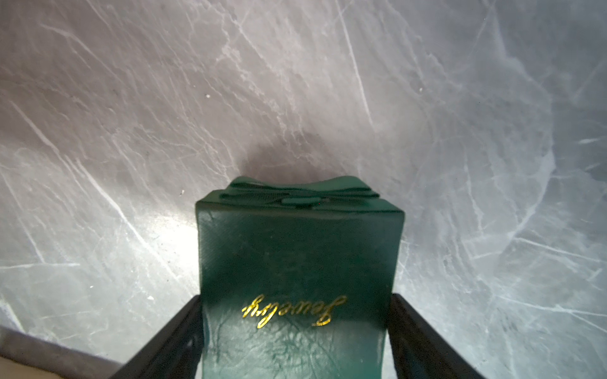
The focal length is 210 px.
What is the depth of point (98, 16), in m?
0.106
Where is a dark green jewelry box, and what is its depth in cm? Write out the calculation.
Pixel: (300, 246)
Edge pixels: (200, 277), (393, 277)
Apparent size = 393 − 200 = 193 px
Physical size ≈ 8.1 cm
Depth = focal length × physical size ÷ apparent size = 210 × 8.1 ÷ 193 = 8.8 cm
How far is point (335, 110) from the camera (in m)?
0.117
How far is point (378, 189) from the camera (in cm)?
12.6
